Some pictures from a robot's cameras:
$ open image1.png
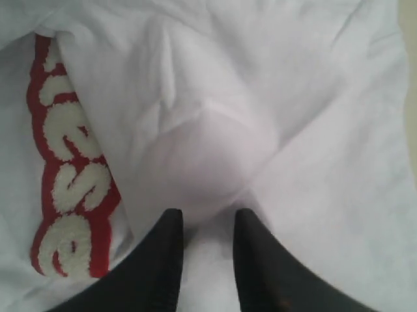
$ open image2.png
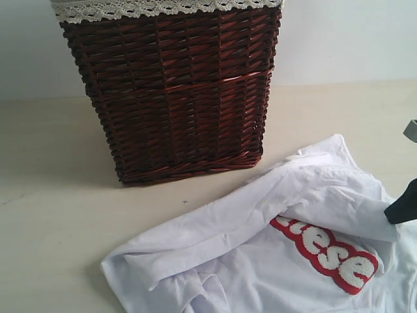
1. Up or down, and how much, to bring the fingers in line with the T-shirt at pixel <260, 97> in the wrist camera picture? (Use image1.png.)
Moving 3.7 cm up aligns it.
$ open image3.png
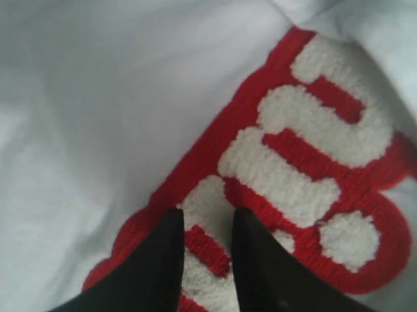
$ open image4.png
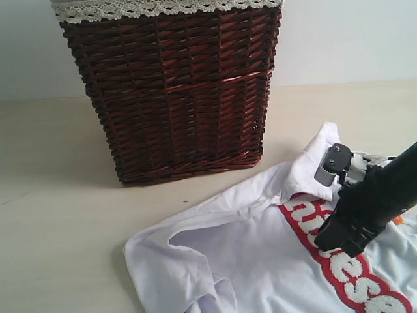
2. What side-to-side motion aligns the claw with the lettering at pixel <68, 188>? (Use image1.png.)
Maybe 8.7 cm to the left.
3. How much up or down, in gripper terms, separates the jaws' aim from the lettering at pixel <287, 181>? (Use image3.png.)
Nudge it 1.9 cm up.
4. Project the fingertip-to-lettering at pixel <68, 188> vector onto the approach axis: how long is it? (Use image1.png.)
About 8.3 cm, forward only.
